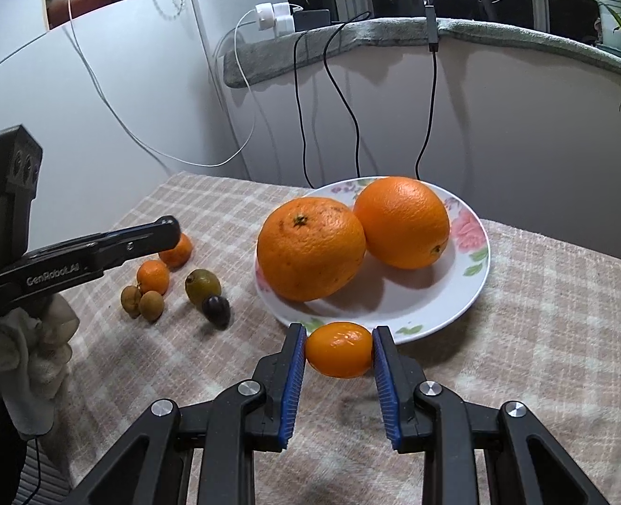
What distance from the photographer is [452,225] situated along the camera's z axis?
0.696 feet

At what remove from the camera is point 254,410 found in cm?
7.1

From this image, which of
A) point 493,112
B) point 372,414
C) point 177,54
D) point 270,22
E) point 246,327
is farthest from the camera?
point 177,54

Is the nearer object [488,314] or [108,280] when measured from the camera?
[488,314]

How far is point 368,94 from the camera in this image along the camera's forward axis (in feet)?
1.295

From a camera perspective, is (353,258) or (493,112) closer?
(353,258)

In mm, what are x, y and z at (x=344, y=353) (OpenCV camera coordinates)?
(12, 38, 103)

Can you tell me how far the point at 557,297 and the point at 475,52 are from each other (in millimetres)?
312

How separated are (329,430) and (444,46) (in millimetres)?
431

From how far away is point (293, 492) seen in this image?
0.385 ft

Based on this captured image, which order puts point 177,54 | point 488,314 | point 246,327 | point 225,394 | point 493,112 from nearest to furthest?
point 225,394, point 488,314, point 246,327, point 493,112, point 177,54

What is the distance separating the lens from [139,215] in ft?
1.390

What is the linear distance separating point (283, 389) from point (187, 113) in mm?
592

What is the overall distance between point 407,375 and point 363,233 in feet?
0.378

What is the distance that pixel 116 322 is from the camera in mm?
248

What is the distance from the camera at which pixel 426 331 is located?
142 mm

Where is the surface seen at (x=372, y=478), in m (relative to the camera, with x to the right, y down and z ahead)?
(0.030, 0.121, 0.117)

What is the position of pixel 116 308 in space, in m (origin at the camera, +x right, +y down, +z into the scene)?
(-0.217, 0.059, 0.263)

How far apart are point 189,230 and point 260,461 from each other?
28.2cm

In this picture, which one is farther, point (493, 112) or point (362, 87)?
point (362, 87)

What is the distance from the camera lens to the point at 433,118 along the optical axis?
0.362 meters

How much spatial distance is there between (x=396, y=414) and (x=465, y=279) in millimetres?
133

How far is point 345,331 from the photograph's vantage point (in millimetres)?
109
